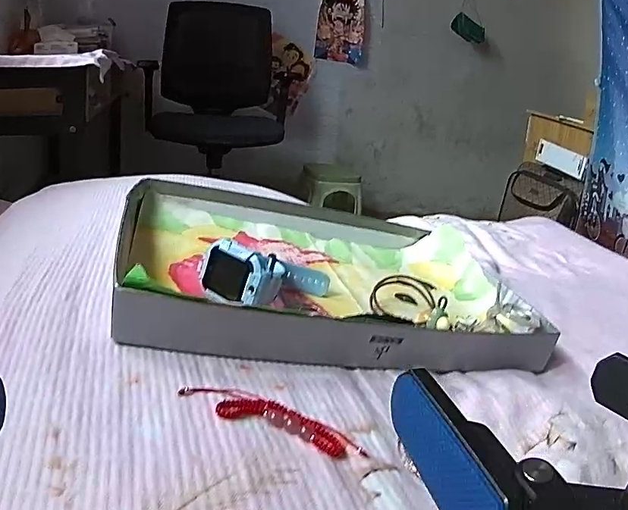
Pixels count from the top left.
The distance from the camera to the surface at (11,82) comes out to 849mm.
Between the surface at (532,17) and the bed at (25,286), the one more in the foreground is the bed at (25,286).
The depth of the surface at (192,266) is 364mm.
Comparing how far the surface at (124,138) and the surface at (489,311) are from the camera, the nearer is the surface at (489,311).
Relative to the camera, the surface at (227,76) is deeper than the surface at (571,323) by 1380mm.
